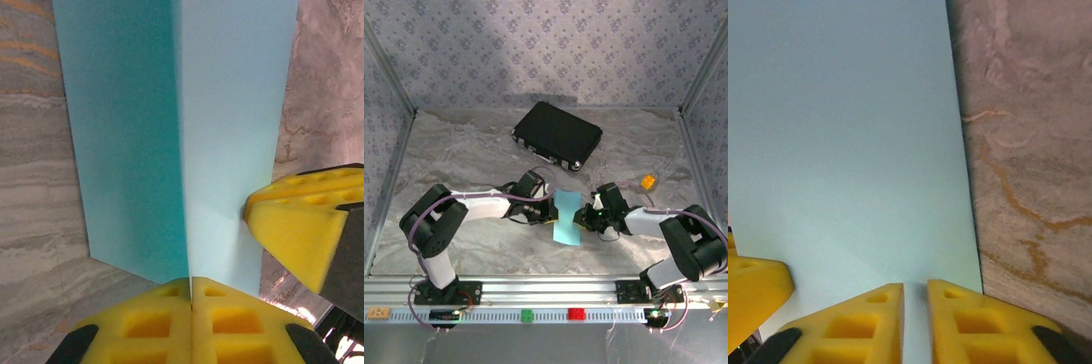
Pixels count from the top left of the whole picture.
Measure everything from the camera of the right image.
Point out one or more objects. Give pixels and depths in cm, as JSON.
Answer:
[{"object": "flat paper", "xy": [836, 137], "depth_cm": 9.3}]

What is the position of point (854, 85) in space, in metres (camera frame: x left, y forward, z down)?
(0.015, 0.084, -0.027)

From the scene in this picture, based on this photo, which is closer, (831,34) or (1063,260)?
(1063,260)

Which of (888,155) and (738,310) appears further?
(738,310)

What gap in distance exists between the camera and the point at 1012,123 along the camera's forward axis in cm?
6.0

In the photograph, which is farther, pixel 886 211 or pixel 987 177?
pixel 886 211

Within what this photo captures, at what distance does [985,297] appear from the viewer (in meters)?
0.077

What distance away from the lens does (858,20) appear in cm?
7.7

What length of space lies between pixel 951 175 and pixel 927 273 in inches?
1.28

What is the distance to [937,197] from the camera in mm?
78

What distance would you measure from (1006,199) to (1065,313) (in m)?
0.028

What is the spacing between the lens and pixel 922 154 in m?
0.077

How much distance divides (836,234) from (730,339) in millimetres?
51

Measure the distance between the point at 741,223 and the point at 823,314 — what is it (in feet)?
0.260

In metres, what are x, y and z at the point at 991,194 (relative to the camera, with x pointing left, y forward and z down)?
(-0.019, 0.068, 0.003)

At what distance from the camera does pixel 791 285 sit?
122mm

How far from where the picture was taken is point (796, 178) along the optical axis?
0.109 metres

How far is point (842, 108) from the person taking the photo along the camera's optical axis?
3.50 inches
